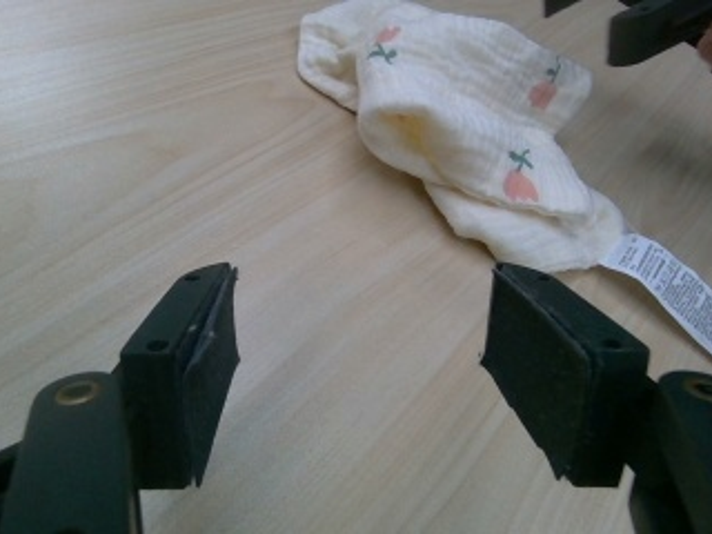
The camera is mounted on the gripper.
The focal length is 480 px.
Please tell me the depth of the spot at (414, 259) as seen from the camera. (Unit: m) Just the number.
0.208
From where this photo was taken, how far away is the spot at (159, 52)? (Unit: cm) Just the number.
22.9
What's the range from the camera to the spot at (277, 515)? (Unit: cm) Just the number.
13.5
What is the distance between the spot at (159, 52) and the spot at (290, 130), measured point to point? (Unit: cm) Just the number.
7.6
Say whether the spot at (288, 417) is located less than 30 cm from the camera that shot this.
Yes.
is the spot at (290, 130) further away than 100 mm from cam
Yes.
